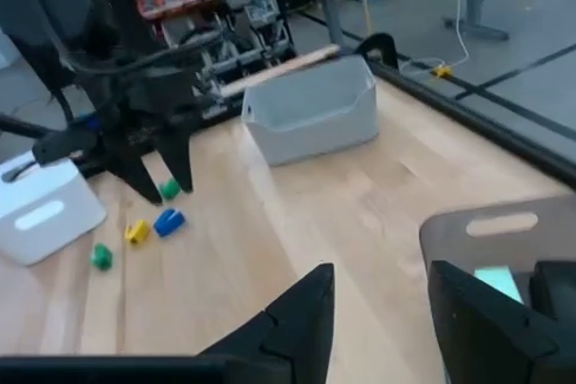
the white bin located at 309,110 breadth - 7.0in
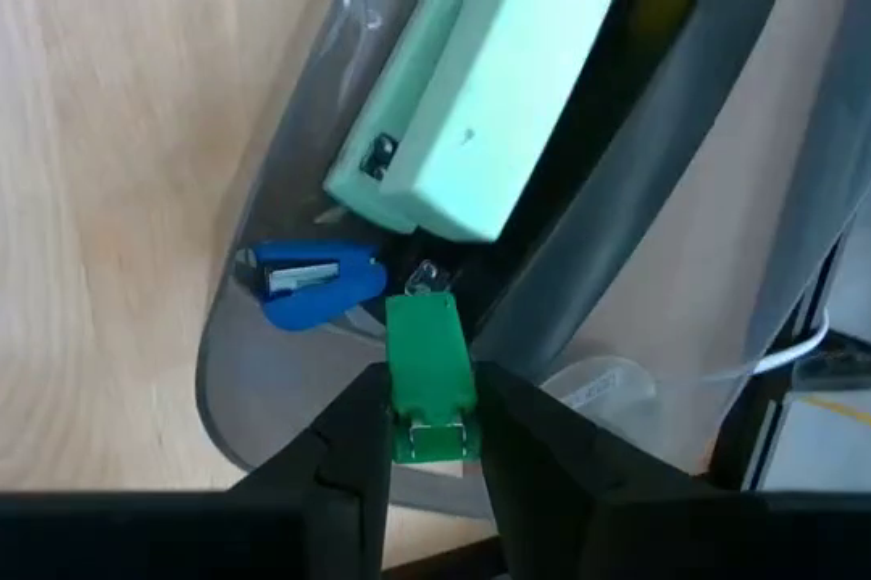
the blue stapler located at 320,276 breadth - 0.9in
